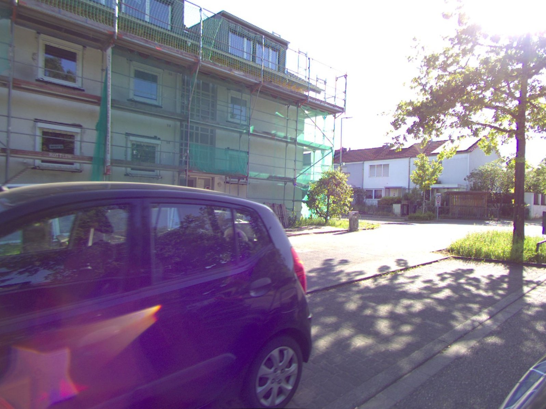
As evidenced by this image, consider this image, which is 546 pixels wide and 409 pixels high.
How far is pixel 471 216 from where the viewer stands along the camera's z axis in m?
27.4

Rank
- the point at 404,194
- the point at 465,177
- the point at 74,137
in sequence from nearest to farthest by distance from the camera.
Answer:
the point at 74,137, the point at 465,177, the point at 404,194

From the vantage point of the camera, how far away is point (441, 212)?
29.4m

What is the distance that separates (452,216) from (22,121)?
28774 mm

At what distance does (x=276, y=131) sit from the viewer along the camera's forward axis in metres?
18.0

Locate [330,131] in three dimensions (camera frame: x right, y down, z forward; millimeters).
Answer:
(3284, -4032, 19315)

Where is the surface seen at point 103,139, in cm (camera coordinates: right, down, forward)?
(-567, -209, 1126)

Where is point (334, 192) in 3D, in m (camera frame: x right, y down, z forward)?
(2.88, -0.55, 15.72)

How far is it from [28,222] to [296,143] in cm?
1774

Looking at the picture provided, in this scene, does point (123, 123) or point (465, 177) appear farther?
point (465, 177)

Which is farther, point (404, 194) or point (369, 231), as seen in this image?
point (404, 194)

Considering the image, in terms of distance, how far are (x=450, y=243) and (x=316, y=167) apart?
9382 mm

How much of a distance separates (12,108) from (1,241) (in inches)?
468

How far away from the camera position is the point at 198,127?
13692 millimetres

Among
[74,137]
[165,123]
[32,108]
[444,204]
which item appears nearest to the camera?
[32,108]

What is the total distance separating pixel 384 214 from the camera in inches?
1246

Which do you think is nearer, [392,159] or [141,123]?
[141,123]

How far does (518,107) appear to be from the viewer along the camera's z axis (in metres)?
9.78

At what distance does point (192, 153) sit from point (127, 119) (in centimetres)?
267

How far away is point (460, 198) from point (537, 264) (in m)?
22.4

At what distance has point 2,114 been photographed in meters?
10.4

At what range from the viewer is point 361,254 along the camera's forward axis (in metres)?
8.34

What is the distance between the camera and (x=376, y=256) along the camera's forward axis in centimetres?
819
